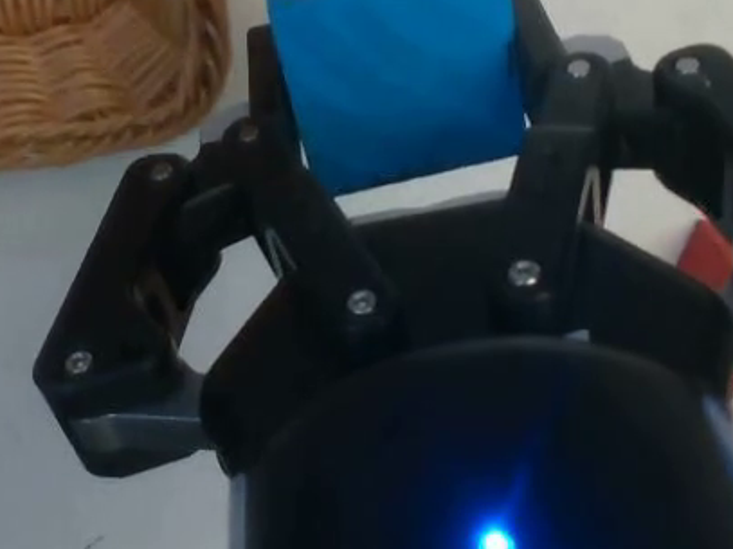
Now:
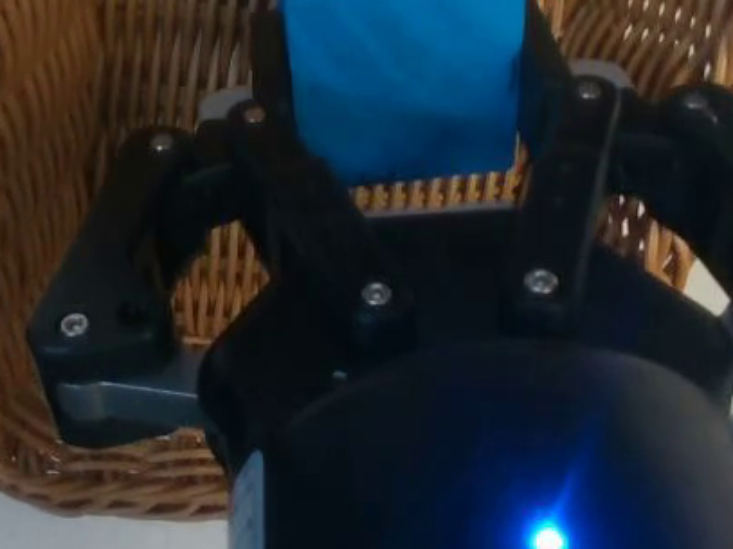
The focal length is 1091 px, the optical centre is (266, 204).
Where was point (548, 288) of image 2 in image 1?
moved
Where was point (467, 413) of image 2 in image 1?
on the gripper
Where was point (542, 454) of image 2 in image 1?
on the gripper
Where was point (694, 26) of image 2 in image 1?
out of view
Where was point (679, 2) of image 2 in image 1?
out of view
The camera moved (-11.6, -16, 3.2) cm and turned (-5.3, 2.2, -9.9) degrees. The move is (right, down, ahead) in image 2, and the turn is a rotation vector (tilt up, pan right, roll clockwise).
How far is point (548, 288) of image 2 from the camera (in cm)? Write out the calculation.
Same point in image 1: it moved, so can't triangulate
Depth ≈ 13.3 cm
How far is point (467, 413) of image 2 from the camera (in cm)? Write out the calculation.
Same point in image 1: it moves with the camera, so can't triangulate
Depth ≈ 11.5 cm
